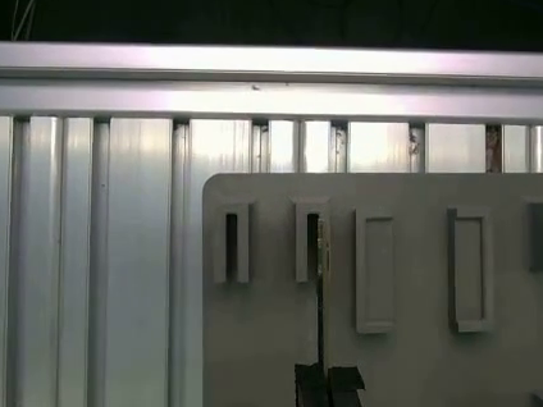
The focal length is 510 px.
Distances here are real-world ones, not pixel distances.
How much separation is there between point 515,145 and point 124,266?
0.678 ft

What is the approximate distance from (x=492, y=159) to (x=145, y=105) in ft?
0.59

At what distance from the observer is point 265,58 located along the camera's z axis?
255 mm

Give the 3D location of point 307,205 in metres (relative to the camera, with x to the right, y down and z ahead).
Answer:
(0.017, 0.001, 0.236)

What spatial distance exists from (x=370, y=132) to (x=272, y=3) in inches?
35.94

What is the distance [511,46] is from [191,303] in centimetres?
107.0

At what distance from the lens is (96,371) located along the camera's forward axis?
0.843 ft

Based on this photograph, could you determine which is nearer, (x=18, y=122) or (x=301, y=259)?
(x=301, y=259)

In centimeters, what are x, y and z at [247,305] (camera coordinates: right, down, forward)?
(-1.1, 4.9, 24.7)

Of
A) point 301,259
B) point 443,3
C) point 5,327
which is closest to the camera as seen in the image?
point 301,259

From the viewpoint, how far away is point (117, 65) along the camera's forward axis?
0.839 ft

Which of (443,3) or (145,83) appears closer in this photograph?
(145,83)

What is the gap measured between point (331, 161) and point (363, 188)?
22 mm

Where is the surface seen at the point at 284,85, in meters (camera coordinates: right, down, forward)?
(0.007, -0.061, 0.259)

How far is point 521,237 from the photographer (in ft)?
0.81

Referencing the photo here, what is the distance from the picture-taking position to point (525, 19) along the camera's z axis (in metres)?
1.07

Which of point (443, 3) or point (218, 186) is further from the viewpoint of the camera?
point (443, 3)

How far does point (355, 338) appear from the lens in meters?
0.25

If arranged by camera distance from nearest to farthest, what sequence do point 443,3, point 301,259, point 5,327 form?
point 301,259
point 5,327
point 443,3

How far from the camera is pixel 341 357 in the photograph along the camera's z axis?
244 millimetres

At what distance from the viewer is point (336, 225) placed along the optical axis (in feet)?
0.81

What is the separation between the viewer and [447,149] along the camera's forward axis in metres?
0.25

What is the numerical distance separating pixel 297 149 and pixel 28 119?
138 millimetres
